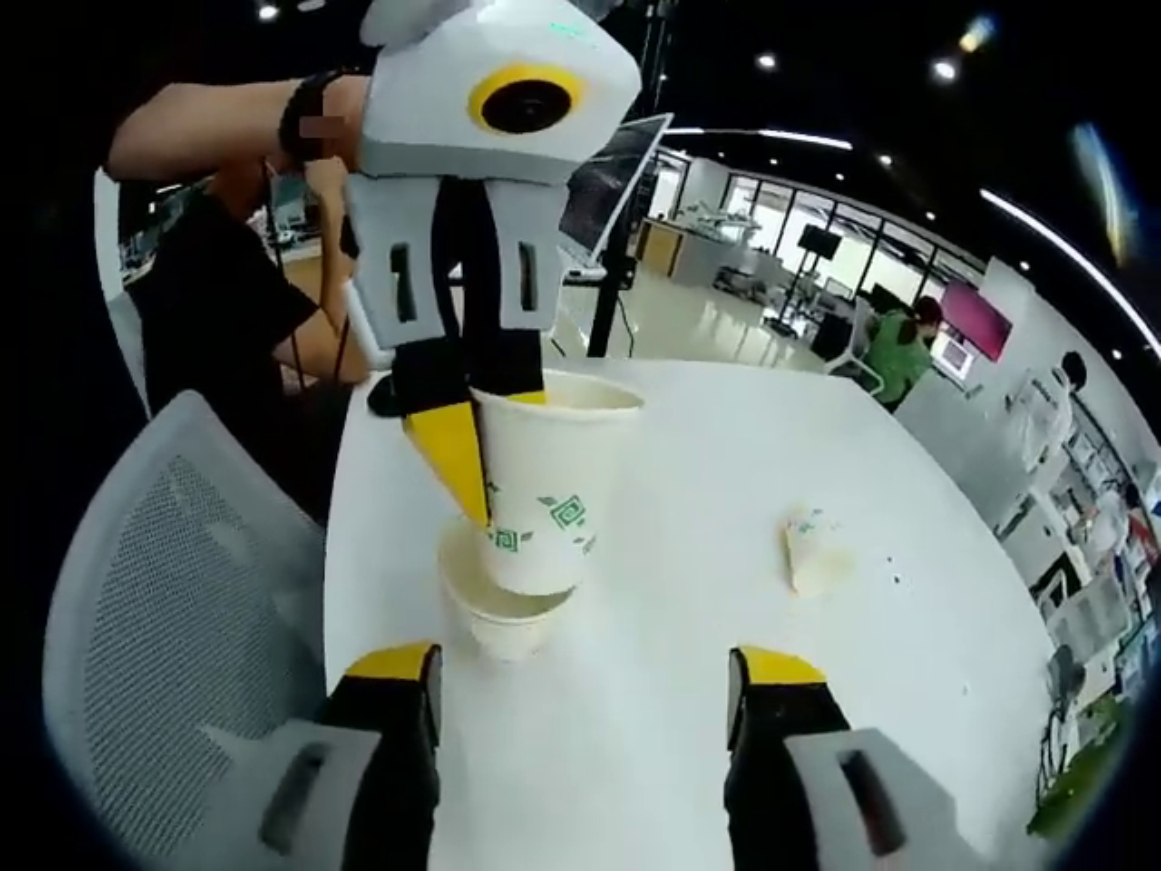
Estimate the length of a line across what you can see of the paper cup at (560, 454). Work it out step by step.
True span ~ 9.6 cm
Endpoints: (557, 372), (565, 590)
Span in pixels = sqrt((565 - 557)**2 + (590 - 372)**2) = 218 px
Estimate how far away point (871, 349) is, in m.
1.660
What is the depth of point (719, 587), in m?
0.320
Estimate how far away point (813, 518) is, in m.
0.329
